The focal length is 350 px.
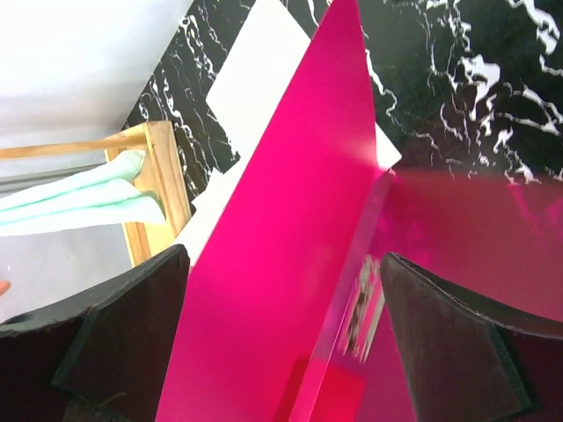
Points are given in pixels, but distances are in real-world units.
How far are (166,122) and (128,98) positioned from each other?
0.461 feet

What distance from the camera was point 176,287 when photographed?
0.135 meters

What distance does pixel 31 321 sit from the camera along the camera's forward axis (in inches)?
2.89

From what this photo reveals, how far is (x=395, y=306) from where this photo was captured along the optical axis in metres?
0.131

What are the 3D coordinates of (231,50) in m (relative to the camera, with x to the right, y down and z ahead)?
(-0.081, -0.251, 0.524)

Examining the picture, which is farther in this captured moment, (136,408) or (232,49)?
(232,49)

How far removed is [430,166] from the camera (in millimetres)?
367

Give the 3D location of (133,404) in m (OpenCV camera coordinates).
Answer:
(-0.044, 0.055, 0.098)

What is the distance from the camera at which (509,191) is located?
0.323m

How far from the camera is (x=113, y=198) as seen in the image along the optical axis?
617 mm

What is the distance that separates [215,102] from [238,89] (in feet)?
0.203

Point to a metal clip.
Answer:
(362, 309)

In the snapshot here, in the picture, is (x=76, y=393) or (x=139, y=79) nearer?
(x=76, y=393)

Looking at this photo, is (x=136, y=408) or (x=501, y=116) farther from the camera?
(x=501, y=116)

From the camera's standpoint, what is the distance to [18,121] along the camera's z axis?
65.2cm

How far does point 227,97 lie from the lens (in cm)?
55.5

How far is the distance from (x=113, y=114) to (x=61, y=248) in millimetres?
359

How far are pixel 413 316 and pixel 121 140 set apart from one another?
28.14 inches
